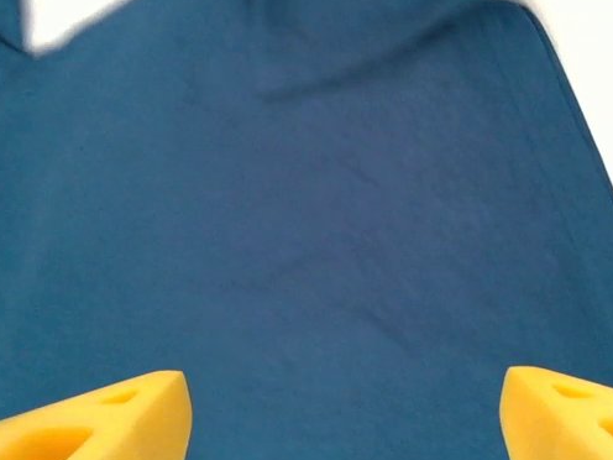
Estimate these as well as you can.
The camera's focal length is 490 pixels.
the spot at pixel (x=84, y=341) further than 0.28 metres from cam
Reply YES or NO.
YES.

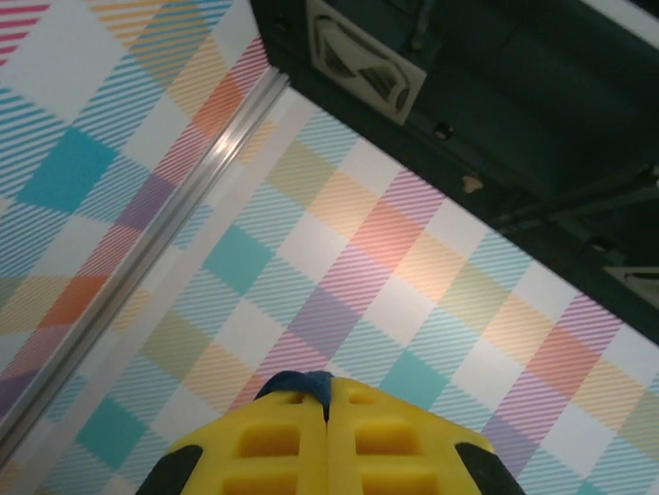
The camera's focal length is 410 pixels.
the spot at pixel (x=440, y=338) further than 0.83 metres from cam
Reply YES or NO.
NO.

